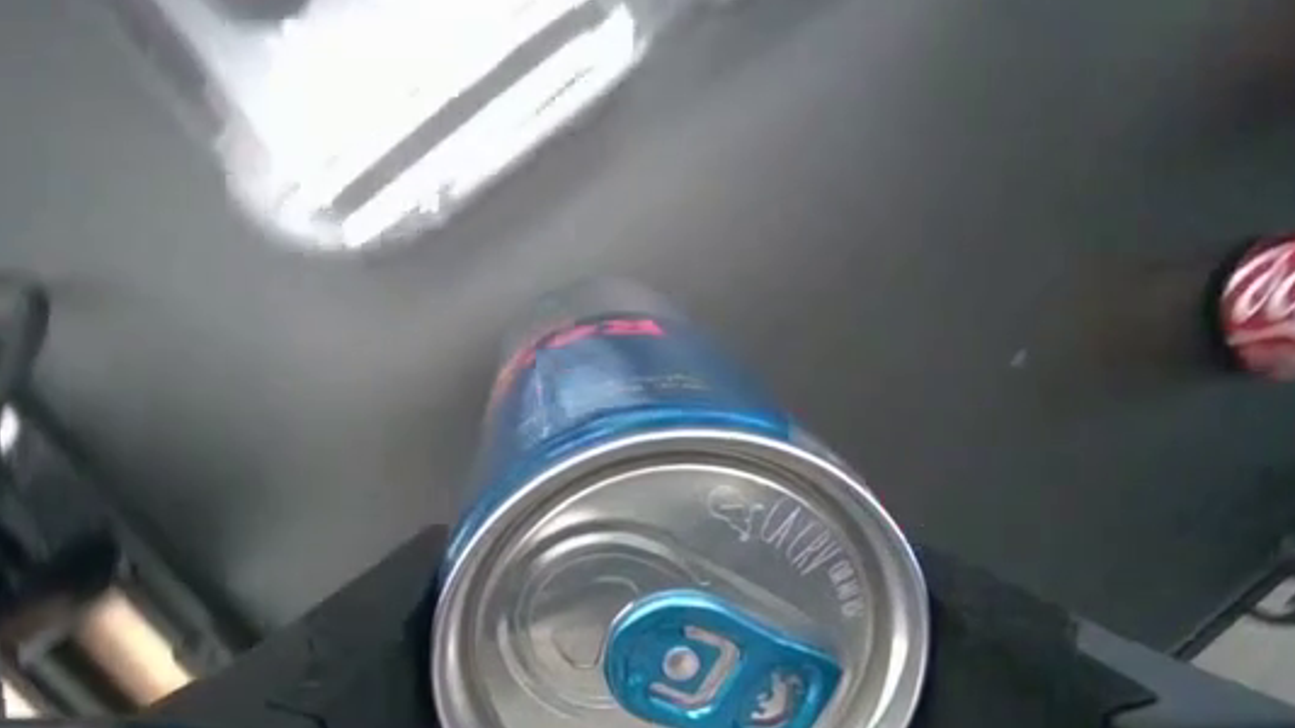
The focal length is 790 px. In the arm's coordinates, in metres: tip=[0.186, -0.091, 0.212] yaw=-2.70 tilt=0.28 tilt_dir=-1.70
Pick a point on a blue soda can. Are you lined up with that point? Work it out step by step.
Blue soda can: pixel (634, 406)
Going straight down, the gripper lands at: (653, 564)
Offset right in the image ≈ -0.008 m
Offset up in the image ≈ 0.024 m
Image right, in the arm's axes = (cos(yaw), sin(yaw)) = (cos(-2.70), sin(-2.70)) = (-0.904, -0.427)
Image up, in the arm's axes = (-sin(yaw), cos(yaw)) = (0.427, -0.904)
Move = offset right · image right + offset up · image up = -0.008 · (-0.904, -0.427) + 0.024 · (0.427, -0.904) = (0.017, -0.018) m
Target = tip + move = (0.186, -0.091) + (0.017, -0.018) = (0.203, -0.109) m
Distance to move = √(0.017² + (-0.018)²) = 0.025 m
Lined up (within 0.02 m)? 0.025 ≥ 0.02, so no
